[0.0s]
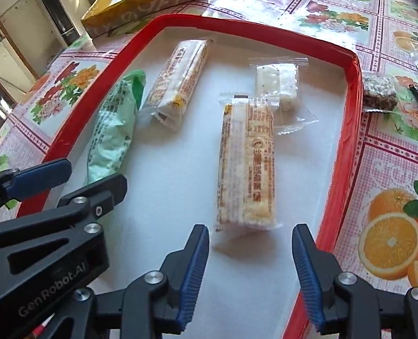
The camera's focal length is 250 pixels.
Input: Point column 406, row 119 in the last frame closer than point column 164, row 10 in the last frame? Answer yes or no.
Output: Yes.
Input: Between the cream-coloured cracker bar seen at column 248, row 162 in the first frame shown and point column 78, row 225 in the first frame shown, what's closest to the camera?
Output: Point column 78, row 225 in the first frame shown.
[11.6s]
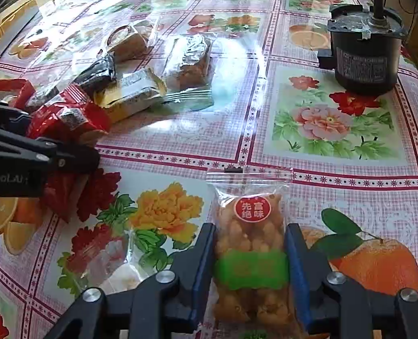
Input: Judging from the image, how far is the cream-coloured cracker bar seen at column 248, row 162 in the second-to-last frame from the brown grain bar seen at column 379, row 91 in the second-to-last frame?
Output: 123 mm.
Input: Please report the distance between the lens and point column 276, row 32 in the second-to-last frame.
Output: 187 mm.
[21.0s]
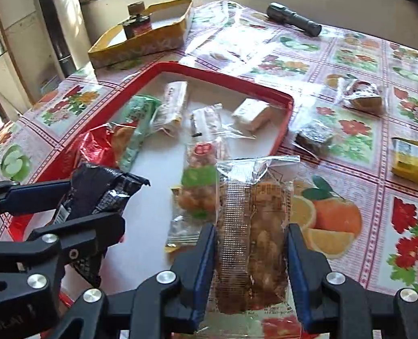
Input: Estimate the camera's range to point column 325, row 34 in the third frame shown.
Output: 482 mm.
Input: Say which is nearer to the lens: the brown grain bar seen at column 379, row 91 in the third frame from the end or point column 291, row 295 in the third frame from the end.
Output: Point column 291, row 295 in the third frame from the end.
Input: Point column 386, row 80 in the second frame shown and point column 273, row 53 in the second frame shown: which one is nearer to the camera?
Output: Point column 386, row 80 in the second frame shown.
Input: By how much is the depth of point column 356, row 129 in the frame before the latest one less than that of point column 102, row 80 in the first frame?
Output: 49 mm.
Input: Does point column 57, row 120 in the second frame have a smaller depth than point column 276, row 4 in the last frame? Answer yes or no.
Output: Yes.
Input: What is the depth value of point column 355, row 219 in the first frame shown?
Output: 135 mm.
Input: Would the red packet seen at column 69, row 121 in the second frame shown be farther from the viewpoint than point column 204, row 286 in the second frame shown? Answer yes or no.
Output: Yes.
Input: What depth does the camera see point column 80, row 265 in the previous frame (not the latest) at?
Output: 129 mm.
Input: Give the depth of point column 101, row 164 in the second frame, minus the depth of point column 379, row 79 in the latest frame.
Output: -165 mm.
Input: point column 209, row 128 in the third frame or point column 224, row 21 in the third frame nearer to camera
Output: Point column 209, row 128 in the third frame.
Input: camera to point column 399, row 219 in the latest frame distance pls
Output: 177 mm.
